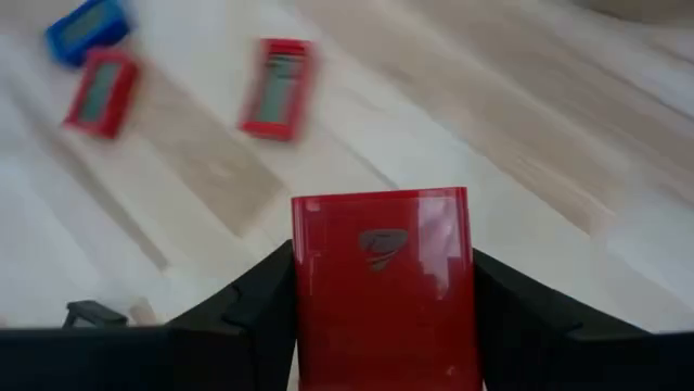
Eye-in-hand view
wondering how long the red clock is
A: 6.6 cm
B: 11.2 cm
A
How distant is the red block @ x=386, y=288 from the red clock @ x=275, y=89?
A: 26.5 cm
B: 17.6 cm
B
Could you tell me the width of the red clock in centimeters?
3.4 cm
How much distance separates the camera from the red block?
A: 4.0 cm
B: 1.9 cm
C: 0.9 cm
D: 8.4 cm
D
